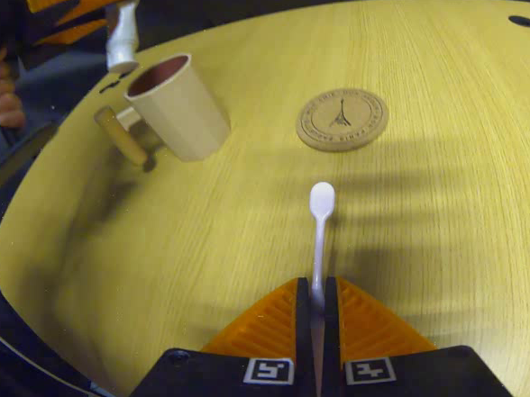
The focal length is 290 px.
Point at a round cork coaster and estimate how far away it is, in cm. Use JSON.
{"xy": [342, 122], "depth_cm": 26.0}
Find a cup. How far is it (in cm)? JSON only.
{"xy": [169, 97], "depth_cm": 22.9}
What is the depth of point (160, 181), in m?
0.278
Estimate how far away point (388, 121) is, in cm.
25.0
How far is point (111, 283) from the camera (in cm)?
20.3
